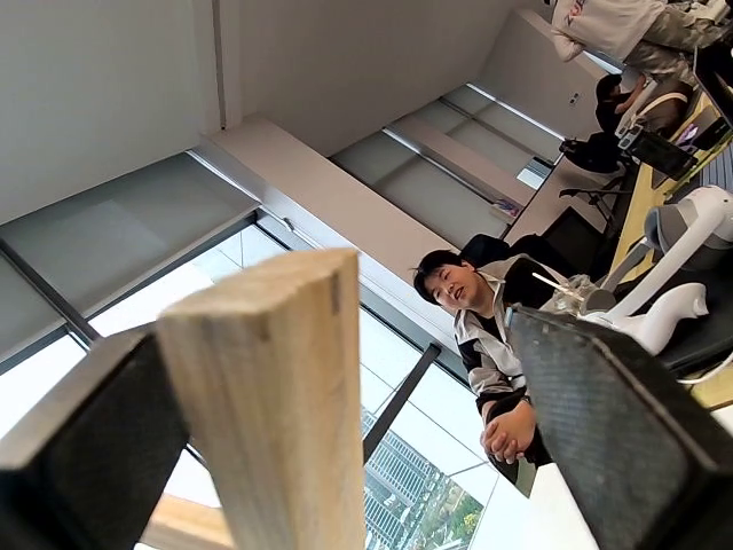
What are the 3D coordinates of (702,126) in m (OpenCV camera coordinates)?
(1.067, -0.540, 1.081)

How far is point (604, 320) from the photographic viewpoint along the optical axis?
600 mm

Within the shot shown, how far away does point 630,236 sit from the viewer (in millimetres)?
1061

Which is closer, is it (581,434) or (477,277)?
(581,434)

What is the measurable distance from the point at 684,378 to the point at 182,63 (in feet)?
6.608

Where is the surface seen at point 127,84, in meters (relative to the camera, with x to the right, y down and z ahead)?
(-0.984, -0.882, 1.435)

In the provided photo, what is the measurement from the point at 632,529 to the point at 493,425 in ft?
3.029

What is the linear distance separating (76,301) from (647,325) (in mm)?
1872

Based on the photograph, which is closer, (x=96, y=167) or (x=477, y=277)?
(x=477, y=277)

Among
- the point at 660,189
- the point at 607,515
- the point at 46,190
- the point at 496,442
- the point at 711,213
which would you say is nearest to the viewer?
the point at 607,515

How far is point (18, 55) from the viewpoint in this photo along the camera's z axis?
3.628ft

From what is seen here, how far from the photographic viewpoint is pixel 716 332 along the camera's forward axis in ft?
1.456

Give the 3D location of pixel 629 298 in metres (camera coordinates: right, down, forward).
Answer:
(0.426, 0.002, 0.563)

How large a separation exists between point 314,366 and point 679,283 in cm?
74.0

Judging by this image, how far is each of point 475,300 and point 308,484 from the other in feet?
3.626

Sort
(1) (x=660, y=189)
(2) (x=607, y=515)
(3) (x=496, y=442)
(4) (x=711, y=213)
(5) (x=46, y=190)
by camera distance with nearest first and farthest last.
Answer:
(2) (x=607, y=515) < (4) (x=711, y=213) < (3) (x=496, y=442) < (1) (x=660, y=189) < (5) (x=46, y=190)

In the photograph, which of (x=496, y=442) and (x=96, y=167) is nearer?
(x=496, y=442)

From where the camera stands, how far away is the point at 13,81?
3.740 ft

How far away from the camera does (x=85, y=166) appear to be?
151.1cm

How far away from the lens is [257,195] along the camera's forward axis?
6.595ft

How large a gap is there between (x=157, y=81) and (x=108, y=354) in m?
1.941

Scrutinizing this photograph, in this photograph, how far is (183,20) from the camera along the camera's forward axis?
1446 millimetres

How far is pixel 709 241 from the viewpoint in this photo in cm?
50.6
